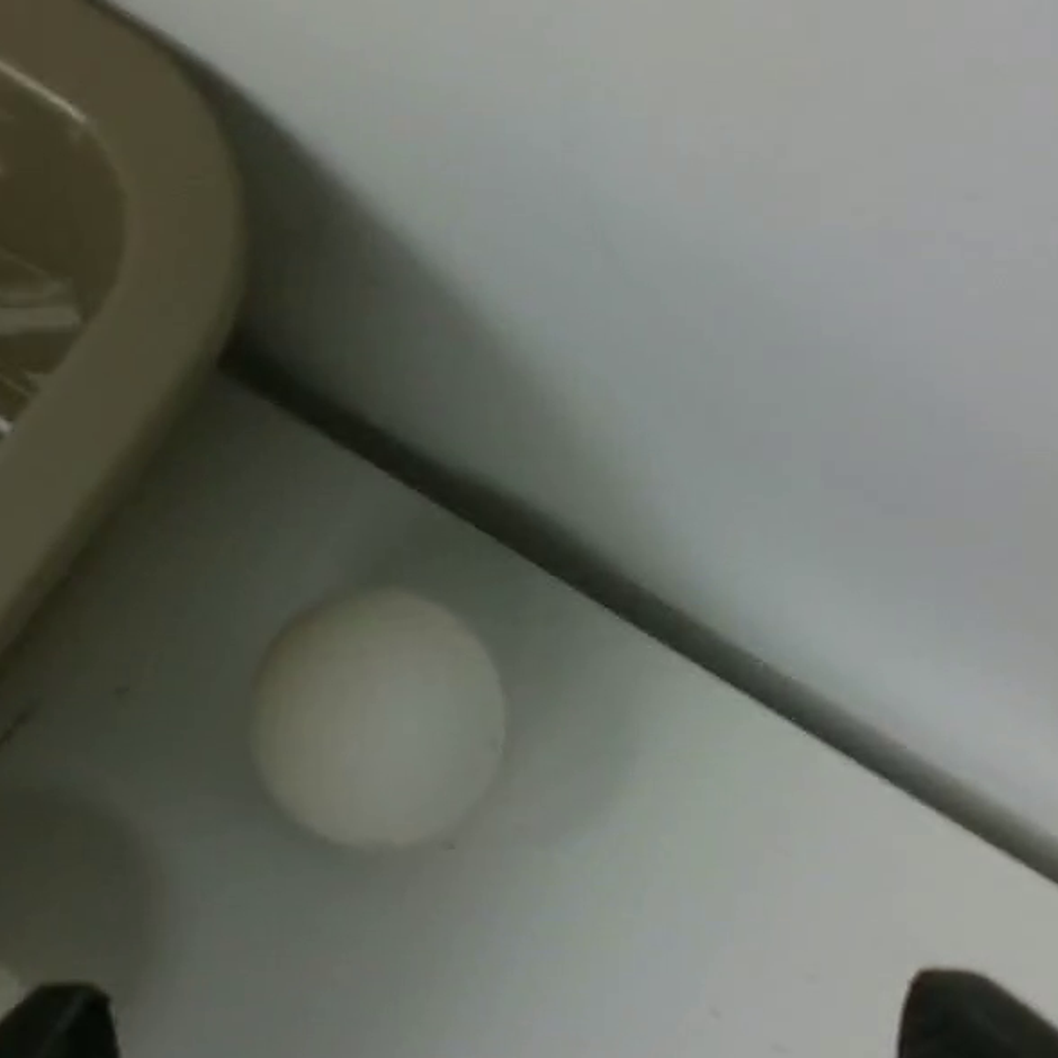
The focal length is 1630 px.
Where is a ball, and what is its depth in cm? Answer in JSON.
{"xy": [376, 715], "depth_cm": 23.7}
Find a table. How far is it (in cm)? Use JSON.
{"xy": [754, 889], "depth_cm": 26.8}
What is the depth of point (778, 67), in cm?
14.3
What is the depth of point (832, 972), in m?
0.264
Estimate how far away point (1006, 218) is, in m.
0.143
